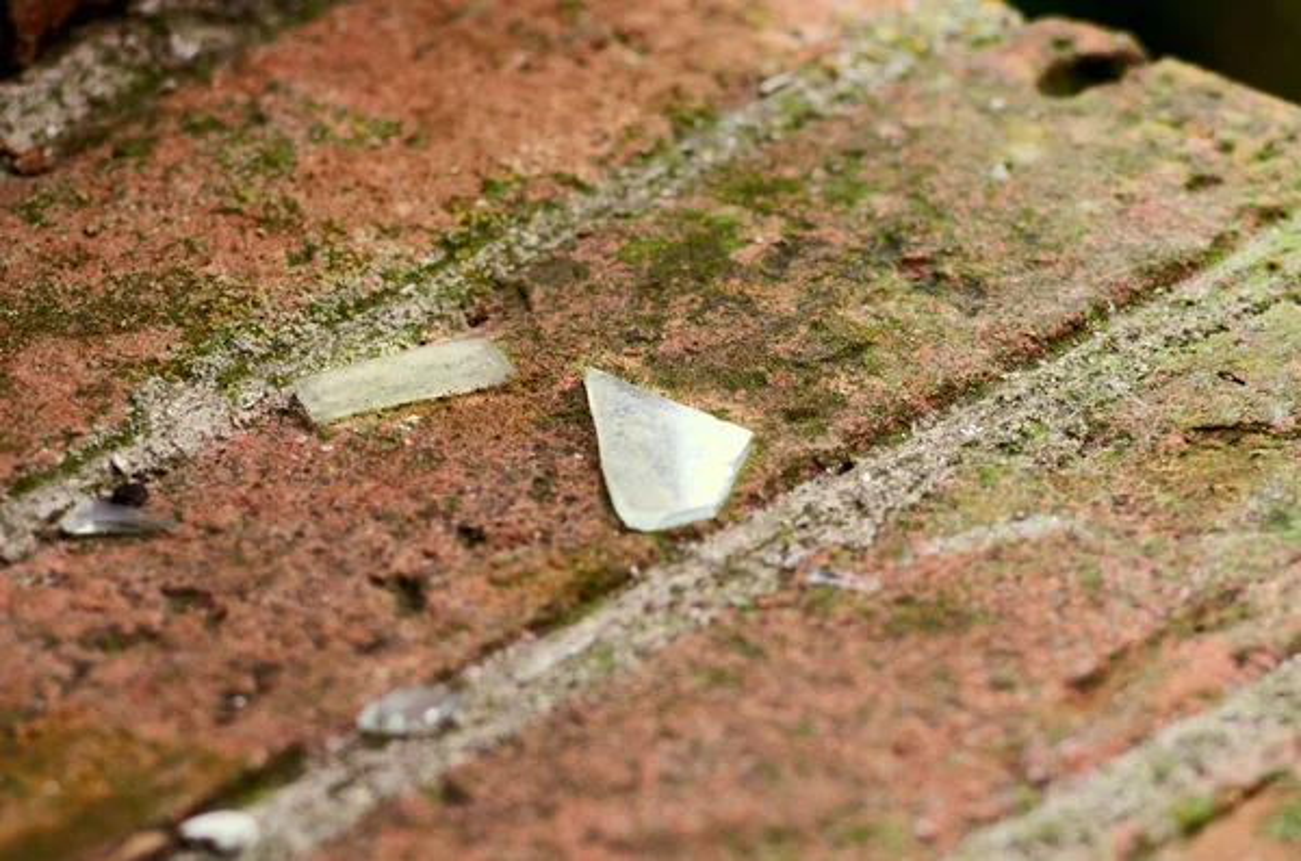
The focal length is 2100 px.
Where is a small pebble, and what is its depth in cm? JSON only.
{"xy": [410, 712], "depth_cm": 23.7}
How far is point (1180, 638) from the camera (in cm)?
24.3
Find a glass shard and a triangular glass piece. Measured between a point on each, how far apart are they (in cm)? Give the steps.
Glass shard: at (404, 378), depth ≈ 28.2 cm
Triangular glass piece: at (662, 454), depth ≈ 26.7 cm
Difference across the image ≈ 3.6 cm
Depth difference = 28.2 − 26.7 = 1.5 cm
Total distance = √(difference across the image² + depth difference²) = √(3.6² + 1.5²) = 3.9 cm
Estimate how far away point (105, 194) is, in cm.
30.8
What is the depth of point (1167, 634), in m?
0.244
